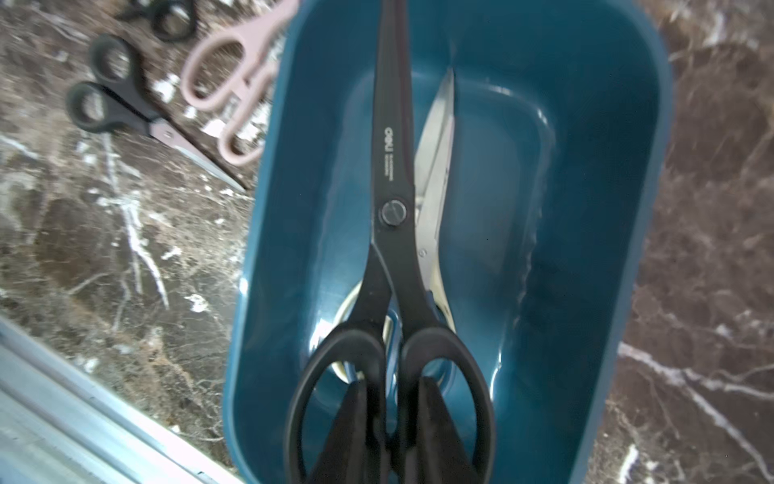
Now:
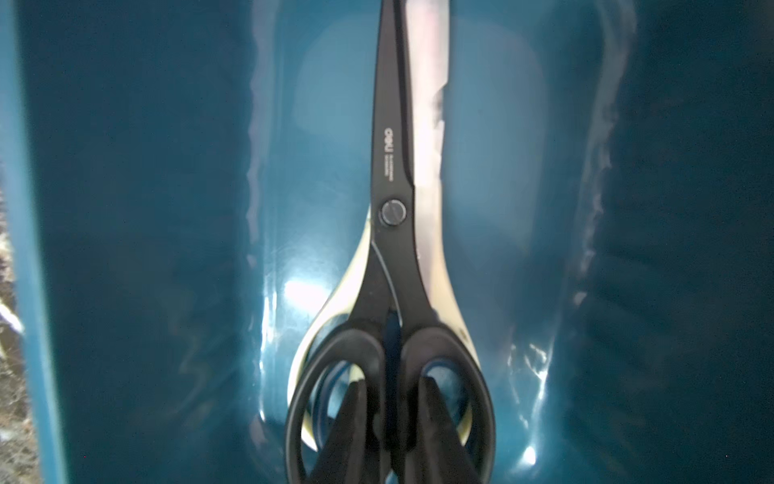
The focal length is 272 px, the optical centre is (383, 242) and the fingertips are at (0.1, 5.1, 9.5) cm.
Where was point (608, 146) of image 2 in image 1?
[541, 202]
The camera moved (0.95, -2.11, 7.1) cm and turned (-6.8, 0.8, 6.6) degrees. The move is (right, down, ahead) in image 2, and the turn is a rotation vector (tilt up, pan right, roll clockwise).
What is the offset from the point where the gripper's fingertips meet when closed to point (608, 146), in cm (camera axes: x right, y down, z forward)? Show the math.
Same point in image 1: (541, 202)
Lens distortion: small
Corrected for the turn = (541, 202) rotated by (6.8, -0.8, -6.6) degrees = (533, 151)
Disparity in x = 533 - 608 = -75 px
Pixels from centre = 533 - 383 = 150 px
Depth = (focal length * move right - pixels from centre * move ahead) / disparity = (272 * 0.95 - 150 * 7.1) / (-75) = (258.4 - 1065) / (-75) = -806.6 / (-75) = 10.8 cm
Right of the camera: about 9.0 cm
Down from the camera: about -3.5 cm
Offset = (right, down, depth) - fingertips = (9.0, -3.5, 10.8) - (0.1, 5.1, 9.5) = (8.9, -8.6, 1.3) cm
If I closed now, would that point be between the fingertips? no
